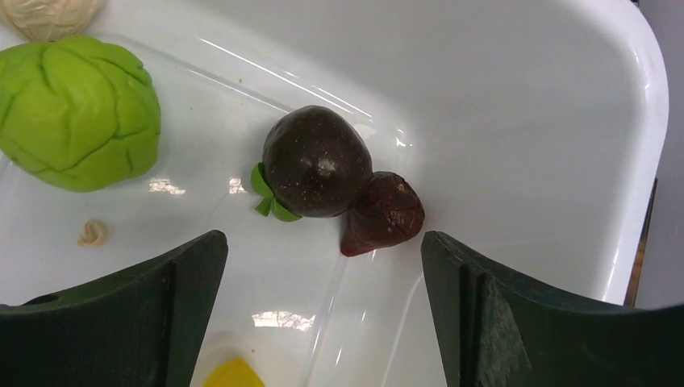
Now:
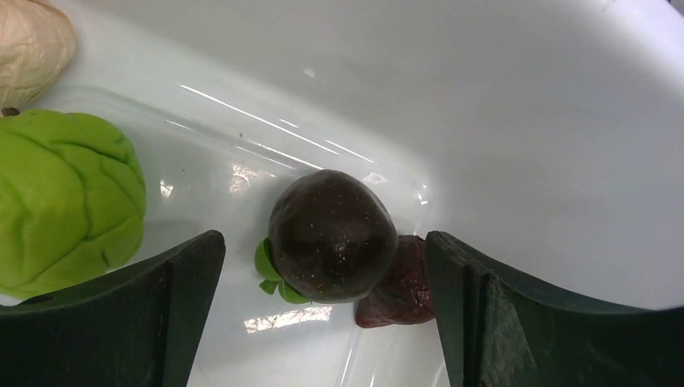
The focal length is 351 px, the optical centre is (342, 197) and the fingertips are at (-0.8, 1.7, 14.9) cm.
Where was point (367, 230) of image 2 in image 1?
[343, 146]
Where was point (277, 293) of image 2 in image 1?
[271, 213]
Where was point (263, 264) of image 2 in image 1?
[258, 182]
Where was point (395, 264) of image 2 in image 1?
[371, 190]
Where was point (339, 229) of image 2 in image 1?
[319, 144]
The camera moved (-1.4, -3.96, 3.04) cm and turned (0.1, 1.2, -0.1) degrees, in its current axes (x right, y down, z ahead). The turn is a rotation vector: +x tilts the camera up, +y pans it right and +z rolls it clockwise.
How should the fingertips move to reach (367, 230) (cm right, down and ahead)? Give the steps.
Same point in image 1: (343, 146)
Lens distortion: small
Without the rotation = (343, 146) rotated by (-0.1, -1.2, 0.1) degrees = (336, 147)
Shift in y = 147 − 230 = -83 px
Pixels from centre = 147 − 197 = -50 px
Depth = (focal length × move down − pixels from centre × move ahead) / shift = (351 × (-3.96) − (-50) × 3.04) / (-83) = (-1389.96 − (-152)) / (-83) = -1237.96 / (-83) = 14.9 cm
Right of the camera = (x − centre x) × depth / focal length = (367 − 342) × 14.9 / 351 = 1.1 cm
Down from the camera = (y − centre y) × depth / focal length = (230 − 197) × 14.9 / 351 = 1.4 cm
From the fingertips = (right, down, depth) − fingertips = (1.1, 1.4, 14.9) − (-0.8, 1.7, 14.9) = (1.9, -0.3, 0.0) cm
Would the fingertips close on that exact spot? yes
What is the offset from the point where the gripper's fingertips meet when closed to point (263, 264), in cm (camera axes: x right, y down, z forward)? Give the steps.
Same point in image 1: (258, 182)
Lens distortion: small
Without the rotation = (258, 182) rotated by (-0.1, -1.2, 0.1) degrees = (250, 182)
Shift in y = 182 − 264 = -82 px
Pixels from centre = 182 − 197 = -15 px
Depth = (focal length × move down − pixels from centre × move ahead) / shift = (351 × (-3.96) − (-15) × 3.04) / (-82) = (-1389.96 − (-45.6)) / (-82) = -1344.36 / (-82) = 16.4 cm
Right of the camera = (x − centre x) × depth / focal length = (263 − 342) × 16.4 / 351 = -3.7 cm
Down from the camera = (y − centre y) × depth / focal length = (264 − 197) × 16.4 / 351 = 3.1 cm
From the fingertips = (right, down, depth) − fingertips = (-3.7, 3.1, 16.4) − (-0.8, 1.7, 14.9) = (-2.9, 1.4, 1.5) cm
Would the fingertips close on that exact spot? no
